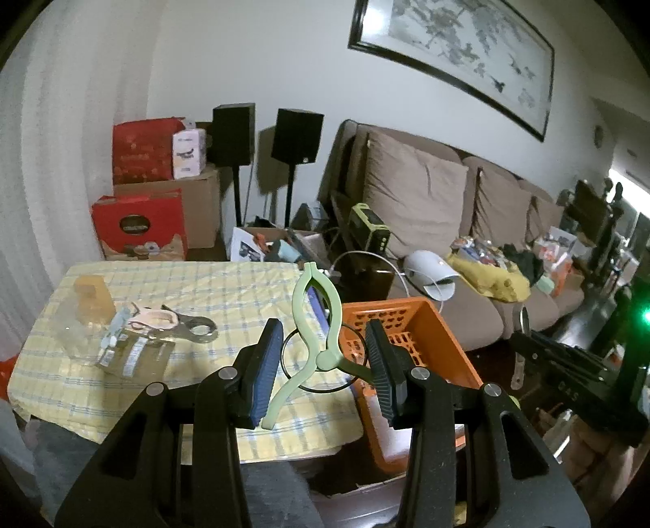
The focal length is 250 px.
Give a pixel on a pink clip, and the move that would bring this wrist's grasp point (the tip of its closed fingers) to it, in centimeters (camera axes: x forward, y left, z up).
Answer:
(157, 319), offset (20.9, 27.2, -6.1)

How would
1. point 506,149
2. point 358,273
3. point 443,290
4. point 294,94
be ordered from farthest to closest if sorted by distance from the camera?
point 506,149
point 294,94
point 443,290
point 358,273

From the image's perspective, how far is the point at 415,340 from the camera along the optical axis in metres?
0.537

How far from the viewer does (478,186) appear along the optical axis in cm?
111.4

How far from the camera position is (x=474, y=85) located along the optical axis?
39.40 inches

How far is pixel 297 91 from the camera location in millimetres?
939

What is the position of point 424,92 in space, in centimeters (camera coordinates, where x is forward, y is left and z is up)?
(101.7, -53.2, 88.6)

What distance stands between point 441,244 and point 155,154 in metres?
1.172

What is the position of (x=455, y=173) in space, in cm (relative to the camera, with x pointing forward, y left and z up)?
(104.1, -64.4, 42.5)

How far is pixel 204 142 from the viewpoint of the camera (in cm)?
75.9

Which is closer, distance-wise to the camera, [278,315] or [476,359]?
[278,315]

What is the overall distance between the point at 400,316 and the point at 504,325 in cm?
63.8

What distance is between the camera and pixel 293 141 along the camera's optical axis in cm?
90.6

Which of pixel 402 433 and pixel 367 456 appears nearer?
pixel 367 456

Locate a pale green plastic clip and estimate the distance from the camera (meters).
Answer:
(315,309), 0.462 meters

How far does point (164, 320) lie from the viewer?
345 mm

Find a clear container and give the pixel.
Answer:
(87,309)

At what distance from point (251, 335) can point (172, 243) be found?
53.6 cm

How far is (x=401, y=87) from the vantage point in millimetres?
994

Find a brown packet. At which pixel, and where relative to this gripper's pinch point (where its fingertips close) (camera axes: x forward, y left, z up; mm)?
[134, 355], offset (145, 279, -106)

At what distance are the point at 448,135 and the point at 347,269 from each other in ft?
3.555

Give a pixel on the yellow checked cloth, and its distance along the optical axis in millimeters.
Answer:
[183,284], 430 millimeters
